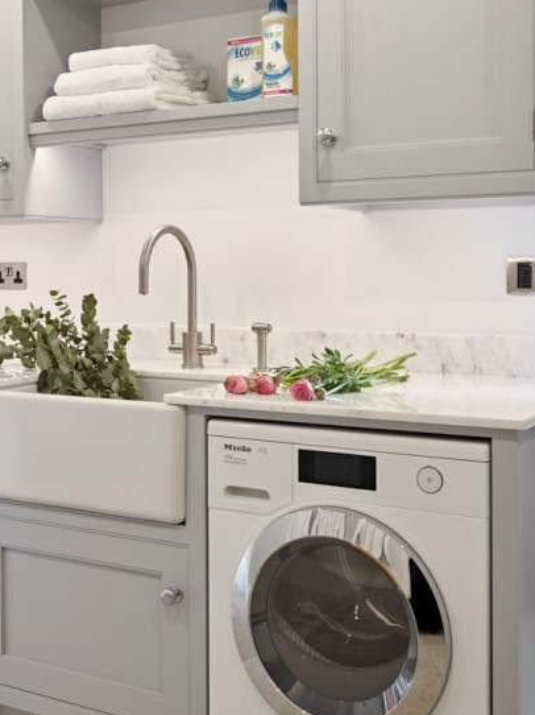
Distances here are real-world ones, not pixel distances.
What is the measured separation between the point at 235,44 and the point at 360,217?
551 millimetres

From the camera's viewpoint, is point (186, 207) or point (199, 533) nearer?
point (199, 533)

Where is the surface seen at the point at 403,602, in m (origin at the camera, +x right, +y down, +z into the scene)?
(0.25, 0.45, 1.91)

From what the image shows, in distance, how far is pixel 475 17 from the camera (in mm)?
2090

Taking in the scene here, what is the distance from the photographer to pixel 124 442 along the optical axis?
7.23 feet

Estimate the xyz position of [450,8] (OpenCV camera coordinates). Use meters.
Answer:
(0.39, -0.75, 2.11)

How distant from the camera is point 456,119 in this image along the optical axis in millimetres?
2126

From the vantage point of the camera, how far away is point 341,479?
6.40 feet

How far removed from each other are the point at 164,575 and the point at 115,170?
1312 mm

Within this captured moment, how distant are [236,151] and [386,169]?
68 cm

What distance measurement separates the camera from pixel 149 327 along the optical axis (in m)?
2.91

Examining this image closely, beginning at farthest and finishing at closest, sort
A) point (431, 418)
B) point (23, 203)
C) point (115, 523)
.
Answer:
point (23, 203) > point (115, 523) > point (431, 418)

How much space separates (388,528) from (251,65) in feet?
4.04

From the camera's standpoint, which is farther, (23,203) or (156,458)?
(23,203)

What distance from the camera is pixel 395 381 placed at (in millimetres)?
2351

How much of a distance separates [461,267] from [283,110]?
0.59 metres

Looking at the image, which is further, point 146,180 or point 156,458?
point 146,180

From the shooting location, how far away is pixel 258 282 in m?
2.77

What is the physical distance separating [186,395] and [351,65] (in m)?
0.83

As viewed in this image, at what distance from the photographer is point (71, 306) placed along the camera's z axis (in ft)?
9.98

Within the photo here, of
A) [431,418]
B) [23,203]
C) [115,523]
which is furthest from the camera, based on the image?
[23,203]

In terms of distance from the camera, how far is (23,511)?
2402 mm

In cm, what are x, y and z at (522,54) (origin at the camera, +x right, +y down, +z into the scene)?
(53, -62, 205)
